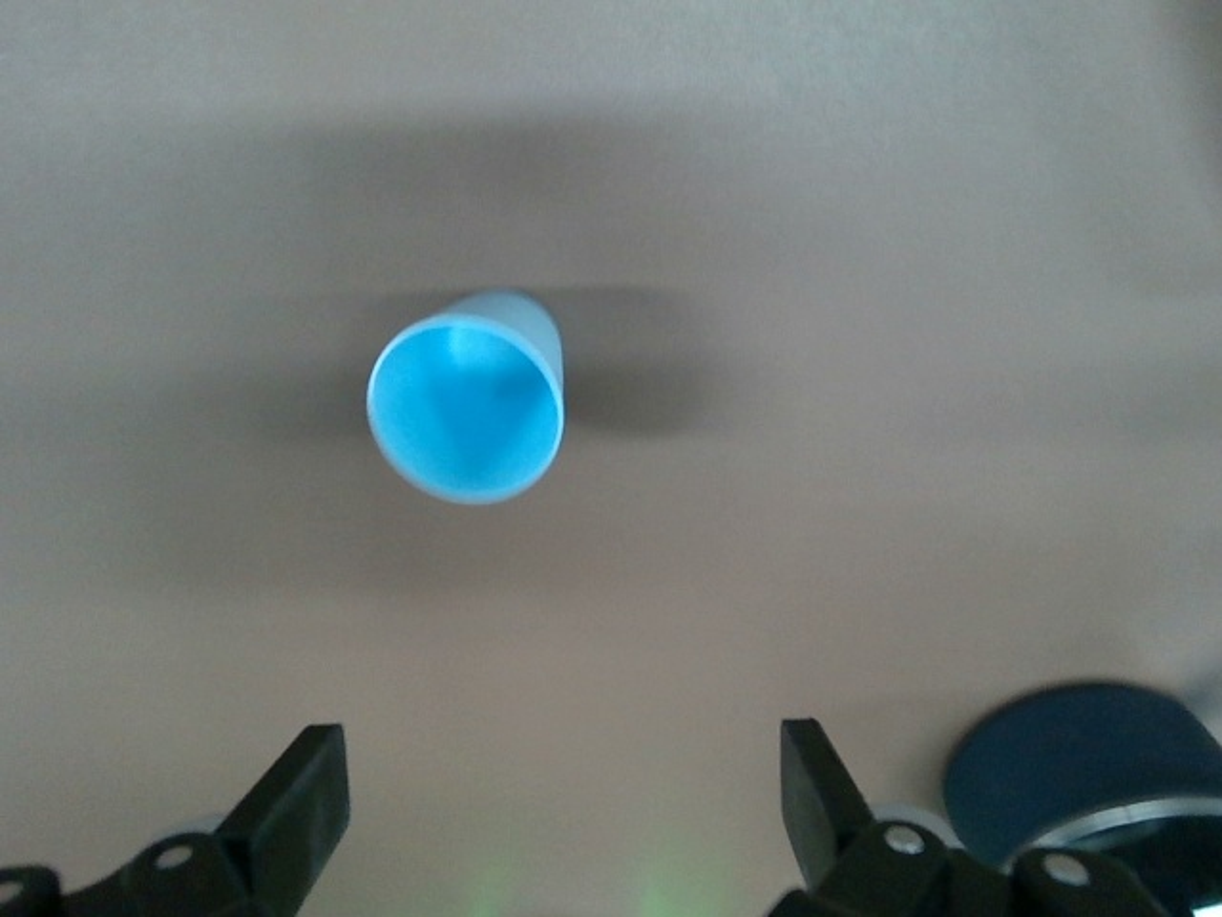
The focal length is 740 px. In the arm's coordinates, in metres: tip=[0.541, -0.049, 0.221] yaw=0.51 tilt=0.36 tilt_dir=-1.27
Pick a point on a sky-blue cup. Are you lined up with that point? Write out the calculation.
Sky-blue cup: pixel (464, 402)
Going straight down, the gripper lands at: (623, 376)
Offset right in the image: about -0.078 m
Offset up in the image: about -0.010 m
Image right, in the arm's axes = (cos(yaw), sin(yaw)) = (cos(0.51), sin(0.51)) = (0.873, 0.488)
Image up, in the arm's axes = (-sin(yaw), cos(yaw)) = (-0.488, 0.873)
Move = offset right * image right + offset up * image up = -0.078 * (0.873, 0.488) + (-0.010) * (-0.488, 0.873) = (-0.063, -0.047) m
Target = tip + move = (0.541, -0.049) + (-0.063, -0.047) = (0.478, -0.096) m
Distance to move = sqrt((-0.063)^2 + (-0.047)^2) = 0.079 m
Lined up (within 0.02 m)? 0.079 >= 0.02, so no
